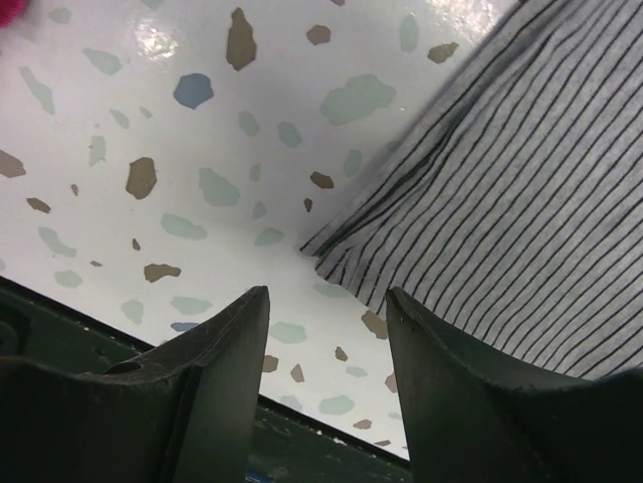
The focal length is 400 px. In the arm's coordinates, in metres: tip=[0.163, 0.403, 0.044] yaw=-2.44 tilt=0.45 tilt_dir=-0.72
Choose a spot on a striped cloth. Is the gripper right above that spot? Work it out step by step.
Striped cloth: pixel (503, 213)
Where the gripper would land: (330, 262)
Gap right in the image ≈ 0.071 m
Gap up in the image ≈ 0.024 m
Image right, in the arm's axes = (cos(yaw), sin(yaw)) = (cos(-2.44), sin(-2.44)) = (-0.764, -0.645)
Image up, in the arm's axes = (-sin(yaw), cos(yaw)) = (0.645, -0.764)
Move = gap right × image right + gap up × image up = 0.071 × (-0.764, -0.645) + 0.024 × (0.645, -0.764) = (-0.039, -0.064) m
Target = tip + move = (0.163, 0.403) + (-0.039, -0.064) = (0.124, 0.339) m
Distance to move = √((-0.039)² + (-0.064)²) = 0.075 m
Lined up (within 0.02 m)? 0.075 ≥ 0.02, so no
